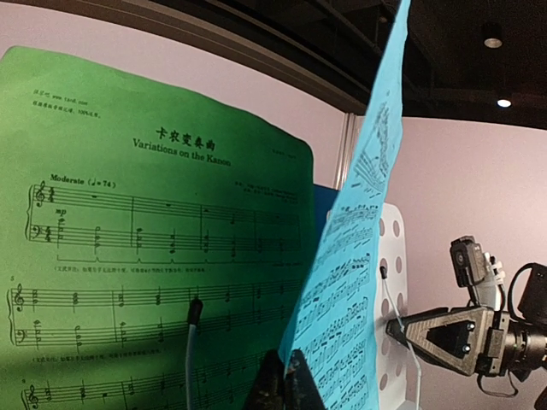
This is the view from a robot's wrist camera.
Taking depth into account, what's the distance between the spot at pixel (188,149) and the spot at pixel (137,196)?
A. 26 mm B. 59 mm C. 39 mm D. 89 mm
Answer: C.
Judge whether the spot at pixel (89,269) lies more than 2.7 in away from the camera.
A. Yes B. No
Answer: A.
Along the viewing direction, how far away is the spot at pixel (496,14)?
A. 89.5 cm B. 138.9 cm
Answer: B.
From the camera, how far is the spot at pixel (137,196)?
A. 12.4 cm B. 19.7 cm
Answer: A.
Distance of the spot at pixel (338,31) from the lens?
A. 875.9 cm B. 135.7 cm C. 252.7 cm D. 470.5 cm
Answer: C.
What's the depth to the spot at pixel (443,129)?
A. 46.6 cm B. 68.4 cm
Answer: B.
